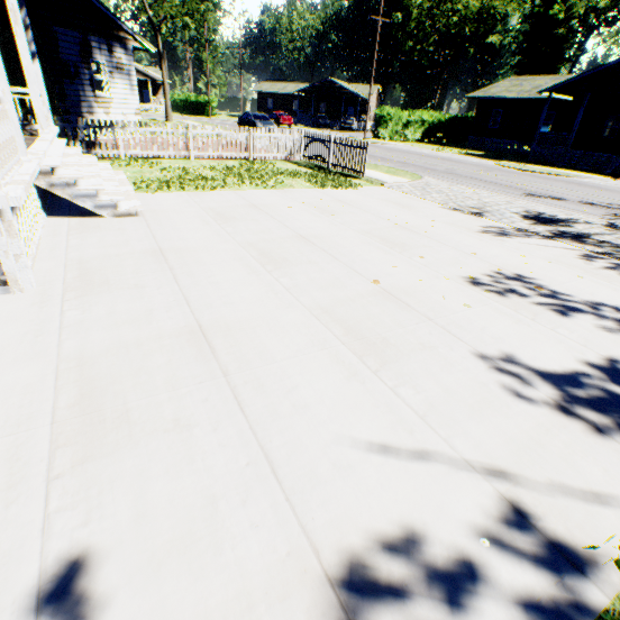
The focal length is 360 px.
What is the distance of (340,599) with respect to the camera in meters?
1.80

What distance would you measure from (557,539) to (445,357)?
1758mm

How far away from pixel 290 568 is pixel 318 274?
3.86 m

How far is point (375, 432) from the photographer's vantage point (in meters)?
2.73

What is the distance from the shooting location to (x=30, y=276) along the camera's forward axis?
4.24 meters

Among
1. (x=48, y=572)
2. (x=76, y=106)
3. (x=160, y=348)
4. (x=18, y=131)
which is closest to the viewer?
(x=48, y=572)

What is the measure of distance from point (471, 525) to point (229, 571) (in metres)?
1.40

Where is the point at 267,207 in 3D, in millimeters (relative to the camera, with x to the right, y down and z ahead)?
(-1003, -2474, 8584)

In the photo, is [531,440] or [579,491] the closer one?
[579,491]

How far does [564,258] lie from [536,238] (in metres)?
1.27

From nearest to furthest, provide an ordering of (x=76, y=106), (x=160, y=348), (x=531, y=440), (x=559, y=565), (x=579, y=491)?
1. (x=559, y=565)
2. (x=579, y=491)
3. (x=531, y=440)
4. (x=160, y=348)
5. (x=76, y=106)

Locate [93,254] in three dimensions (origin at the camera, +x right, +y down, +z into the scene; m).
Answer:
(-3.20, -0.83, 5.35)

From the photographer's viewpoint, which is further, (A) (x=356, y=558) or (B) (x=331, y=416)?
(B) (x=331, y=416)

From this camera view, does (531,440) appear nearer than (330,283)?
Yes

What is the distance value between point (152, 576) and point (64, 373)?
1.96m

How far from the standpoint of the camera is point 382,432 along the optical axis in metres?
2.73

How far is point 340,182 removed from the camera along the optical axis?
11.8m

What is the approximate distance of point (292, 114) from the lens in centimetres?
6293

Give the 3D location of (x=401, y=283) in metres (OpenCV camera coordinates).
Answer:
(1.33, -0.39, 5.19)

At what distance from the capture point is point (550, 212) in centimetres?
1003

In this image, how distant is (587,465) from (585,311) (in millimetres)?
3000

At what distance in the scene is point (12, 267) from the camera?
4.04 m

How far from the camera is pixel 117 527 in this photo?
2.03 m
